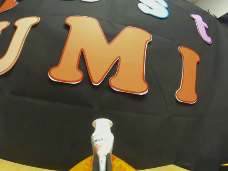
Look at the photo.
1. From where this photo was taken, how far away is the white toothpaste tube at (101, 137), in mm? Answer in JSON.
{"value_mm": 141}
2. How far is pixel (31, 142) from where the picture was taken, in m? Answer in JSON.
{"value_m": 0.383}
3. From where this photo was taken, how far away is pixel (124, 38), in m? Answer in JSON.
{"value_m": 0.541}
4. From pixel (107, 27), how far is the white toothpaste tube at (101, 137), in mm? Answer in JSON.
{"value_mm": 524}
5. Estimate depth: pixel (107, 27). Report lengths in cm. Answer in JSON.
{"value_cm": 52.9}
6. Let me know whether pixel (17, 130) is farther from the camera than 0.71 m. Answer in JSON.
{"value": false}
